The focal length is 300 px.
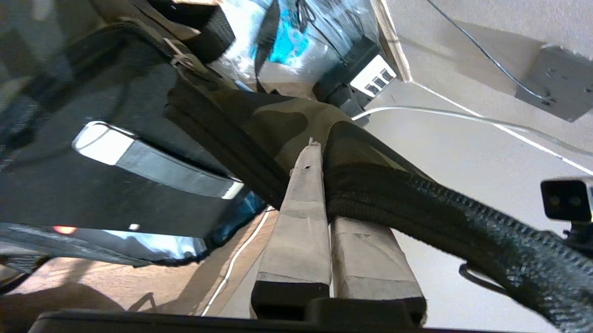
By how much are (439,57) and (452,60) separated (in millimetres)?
27

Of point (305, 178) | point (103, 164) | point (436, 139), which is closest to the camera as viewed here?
point (305, 178)

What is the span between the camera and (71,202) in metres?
0.232

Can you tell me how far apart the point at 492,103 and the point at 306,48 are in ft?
1.193

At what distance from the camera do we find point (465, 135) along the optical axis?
25.62 inches

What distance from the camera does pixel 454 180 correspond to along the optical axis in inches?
25.01

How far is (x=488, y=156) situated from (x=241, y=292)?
0.743 metres

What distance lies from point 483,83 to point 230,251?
0.660m

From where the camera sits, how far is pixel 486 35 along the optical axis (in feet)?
1.256

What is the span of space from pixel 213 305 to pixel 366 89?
744 mm

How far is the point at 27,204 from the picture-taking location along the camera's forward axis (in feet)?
0.687

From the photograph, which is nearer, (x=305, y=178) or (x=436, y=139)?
(x=305, y=178)

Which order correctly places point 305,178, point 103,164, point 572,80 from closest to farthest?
point 305,178 < point 103,164 < point 572,80

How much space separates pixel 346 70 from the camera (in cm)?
57.5

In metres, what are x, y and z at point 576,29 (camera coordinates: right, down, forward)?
(0.269, -0.135, 0.289)

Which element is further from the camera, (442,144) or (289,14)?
(442,144)

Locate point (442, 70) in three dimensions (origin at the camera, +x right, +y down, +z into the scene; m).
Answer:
(0.279, -0.191, 0.573)

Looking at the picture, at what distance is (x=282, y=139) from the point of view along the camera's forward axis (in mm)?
153

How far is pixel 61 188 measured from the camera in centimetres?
21.8

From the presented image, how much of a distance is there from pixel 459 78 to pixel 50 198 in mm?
622

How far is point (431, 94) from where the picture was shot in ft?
2.327

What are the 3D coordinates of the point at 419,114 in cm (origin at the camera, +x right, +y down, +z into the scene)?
(29.3, -13.2, 71.6)

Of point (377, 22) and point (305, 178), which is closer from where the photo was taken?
point (305, 178)
